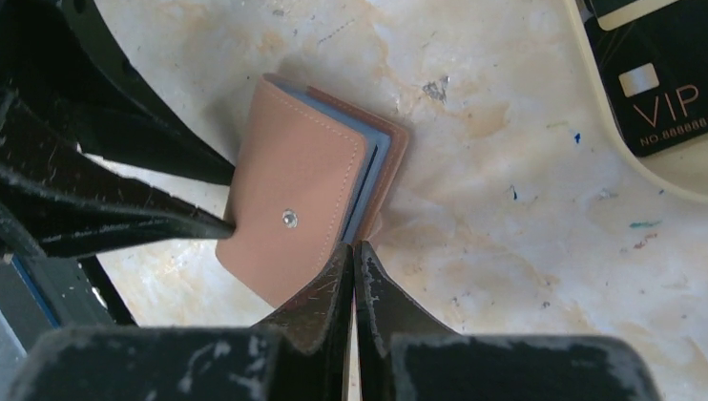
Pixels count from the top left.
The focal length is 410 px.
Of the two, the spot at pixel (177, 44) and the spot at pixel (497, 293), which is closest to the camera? It's the spot at pixel (497, 293).
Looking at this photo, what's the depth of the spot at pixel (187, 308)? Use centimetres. The camera is 27.8 cm from the spot at pixel (187, 308).
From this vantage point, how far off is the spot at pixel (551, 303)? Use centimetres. The depth is 18.5 cm.
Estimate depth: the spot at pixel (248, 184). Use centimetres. 20.7 cm, roughly.
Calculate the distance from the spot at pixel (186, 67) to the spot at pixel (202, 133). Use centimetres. ~3.7 cm
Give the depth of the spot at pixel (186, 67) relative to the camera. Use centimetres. It's about 23.0 cm away.
